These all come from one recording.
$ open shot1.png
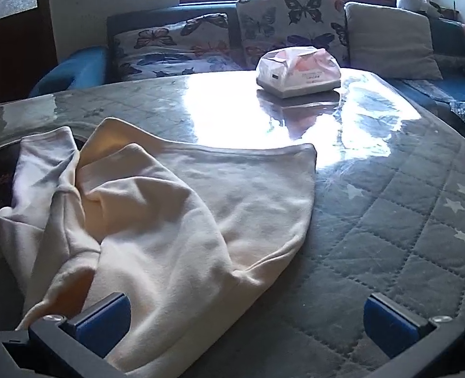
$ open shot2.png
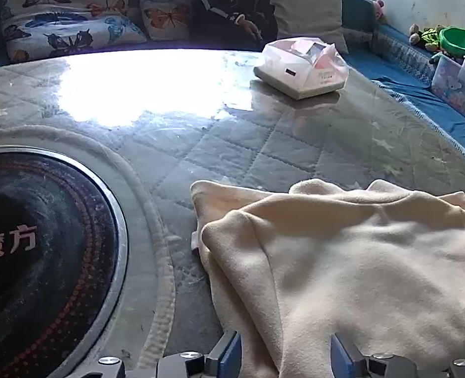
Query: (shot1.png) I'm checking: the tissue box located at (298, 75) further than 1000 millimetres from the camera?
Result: No.
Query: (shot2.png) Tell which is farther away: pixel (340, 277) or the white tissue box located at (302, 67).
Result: white tissue box located at (302, 67)
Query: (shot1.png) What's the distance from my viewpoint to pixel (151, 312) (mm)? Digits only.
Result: 188
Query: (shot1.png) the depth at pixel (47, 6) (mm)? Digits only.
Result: 1744
